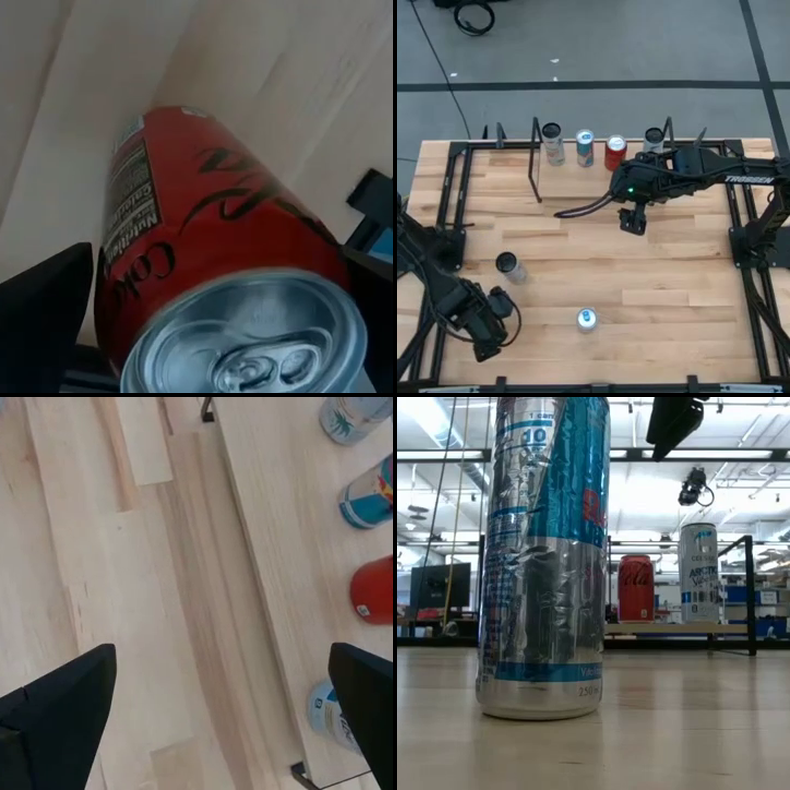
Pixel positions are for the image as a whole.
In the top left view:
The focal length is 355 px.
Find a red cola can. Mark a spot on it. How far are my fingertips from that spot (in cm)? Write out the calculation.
Where the fingertips would meet: pixel (216, 262), depth ≈ 11.0 cm
Red cola can: pixel (213, 251), depth ≈ 7.2 cm
Ahead = object depth - fingertip depth = 7.2 - 11.0 = -3.8 cm
Right of the fingertips ≈ -0.4 cm
Down from the fingertips ≈ -0.9 cm
Total distance = sqrt(ahead^2 + right^2 + down^2) = sqrt((-3.8)^2 + (-0.4)^2 + (-0.9)^2) = 3.9 cm
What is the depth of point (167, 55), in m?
0.163
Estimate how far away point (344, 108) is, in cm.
19.1
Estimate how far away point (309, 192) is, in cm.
21.1
